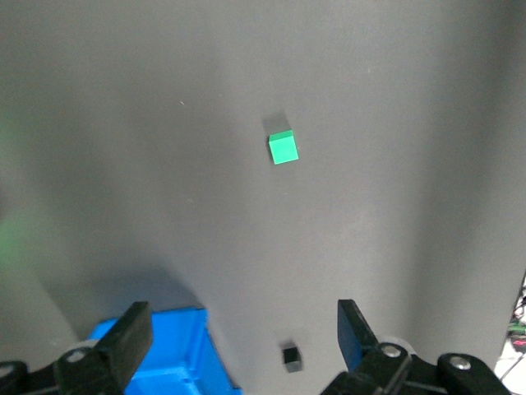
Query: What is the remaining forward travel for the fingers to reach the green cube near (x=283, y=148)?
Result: Around 310 mm.
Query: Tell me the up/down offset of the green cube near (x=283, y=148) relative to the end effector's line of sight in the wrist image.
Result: 112 mm up.
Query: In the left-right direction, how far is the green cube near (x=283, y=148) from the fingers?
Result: 36 mm right.
